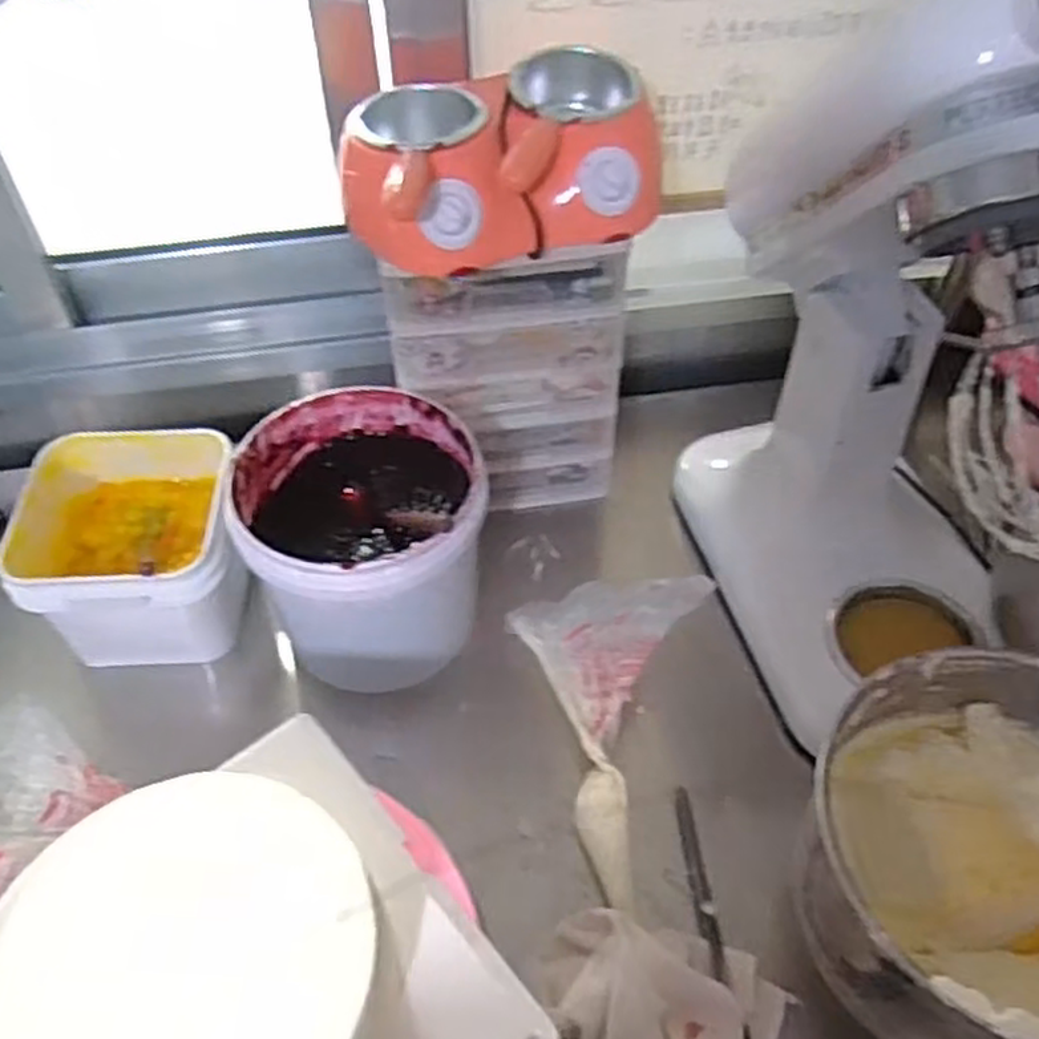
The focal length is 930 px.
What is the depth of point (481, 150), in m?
0.644
